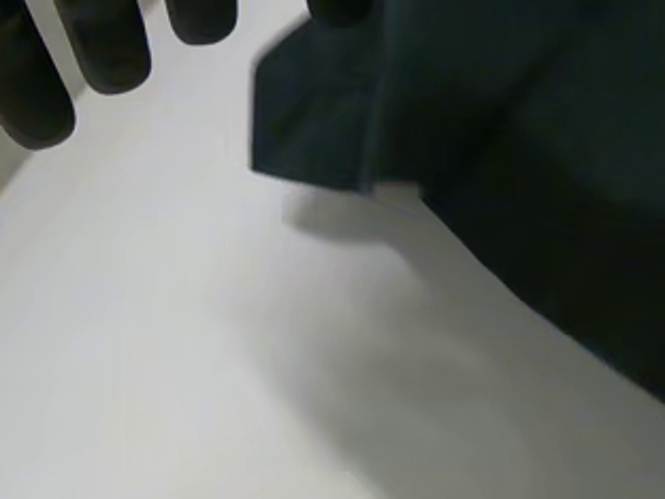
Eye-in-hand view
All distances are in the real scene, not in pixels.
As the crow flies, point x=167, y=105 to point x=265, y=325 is 25.6 centimeters.
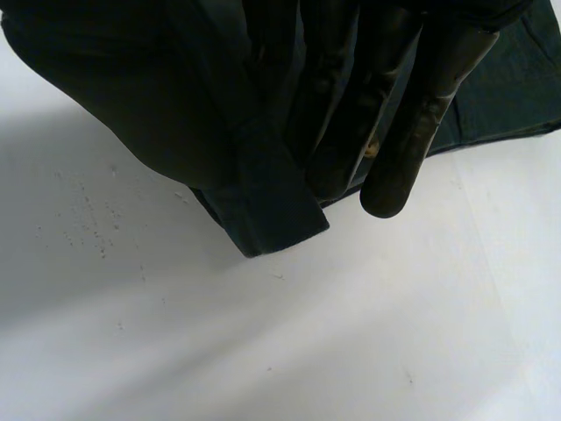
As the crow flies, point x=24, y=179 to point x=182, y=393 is 11.2 centimeters.
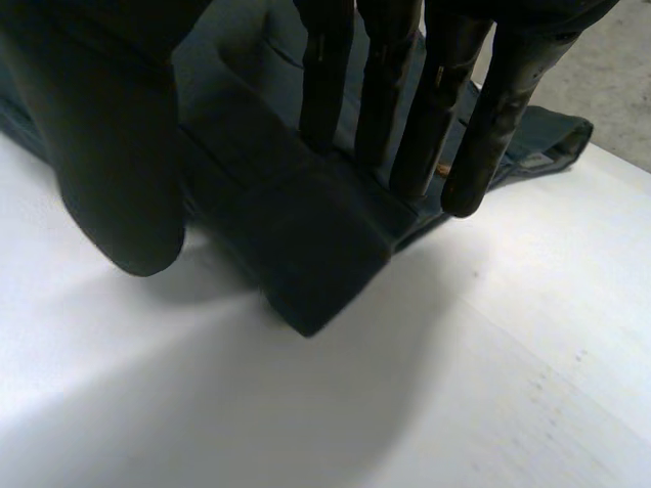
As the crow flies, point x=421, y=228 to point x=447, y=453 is 10.9 centimeters.
